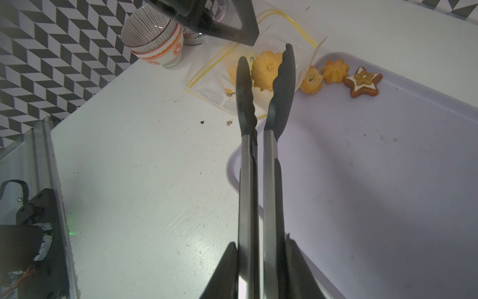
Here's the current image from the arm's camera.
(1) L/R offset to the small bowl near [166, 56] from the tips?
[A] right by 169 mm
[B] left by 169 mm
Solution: [B]
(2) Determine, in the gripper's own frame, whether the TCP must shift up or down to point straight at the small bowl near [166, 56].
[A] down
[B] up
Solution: [B]
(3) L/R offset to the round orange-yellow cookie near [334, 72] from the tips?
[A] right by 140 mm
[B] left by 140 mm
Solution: [A]
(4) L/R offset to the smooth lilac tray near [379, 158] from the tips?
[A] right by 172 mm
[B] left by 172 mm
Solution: [A]
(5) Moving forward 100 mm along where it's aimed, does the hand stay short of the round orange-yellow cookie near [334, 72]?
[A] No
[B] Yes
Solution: [B]
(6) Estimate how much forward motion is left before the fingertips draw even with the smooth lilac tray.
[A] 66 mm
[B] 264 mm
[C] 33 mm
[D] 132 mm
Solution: [D]
